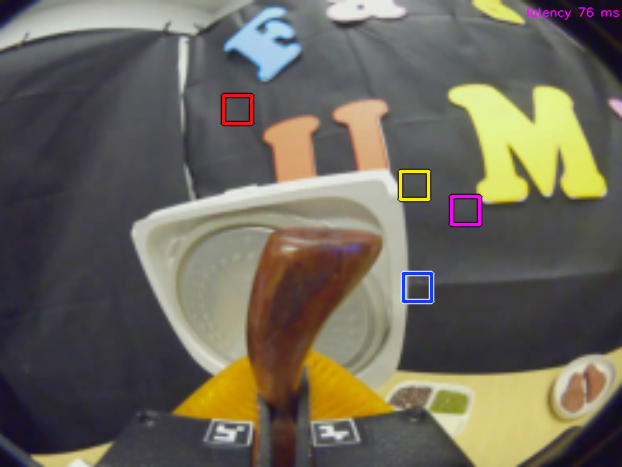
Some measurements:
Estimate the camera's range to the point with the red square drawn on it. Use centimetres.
65.6

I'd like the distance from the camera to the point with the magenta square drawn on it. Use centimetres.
52.0

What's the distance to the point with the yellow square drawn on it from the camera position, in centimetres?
54.6

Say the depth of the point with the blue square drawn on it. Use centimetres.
56.6

